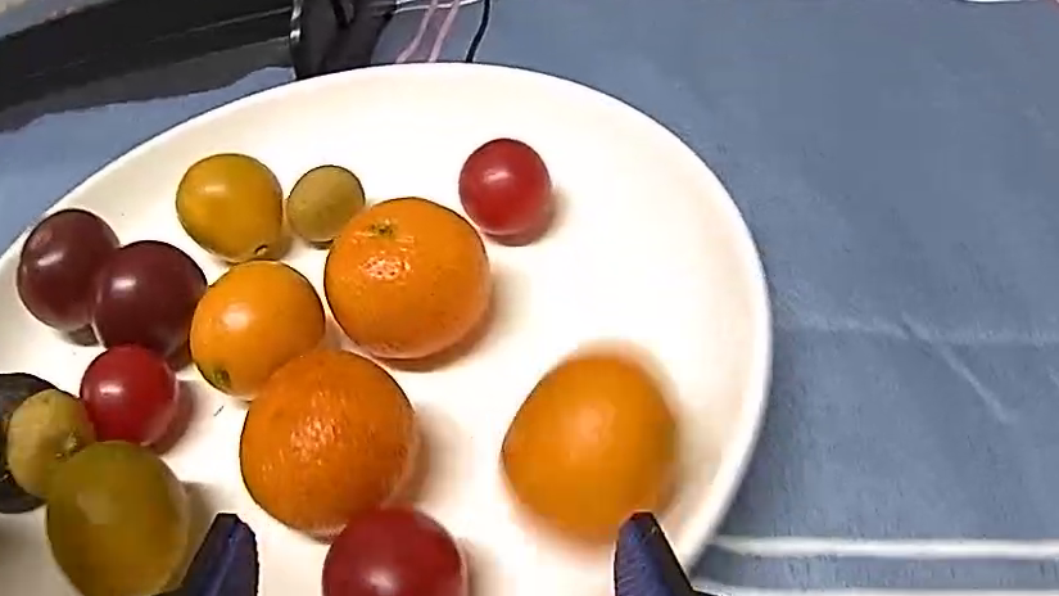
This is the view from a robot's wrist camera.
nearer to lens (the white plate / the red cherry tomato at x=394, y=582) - the red cherry tomato
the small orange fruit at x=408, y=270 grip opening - 1.8 inches
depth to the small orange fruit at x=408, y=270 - 8.1 inches
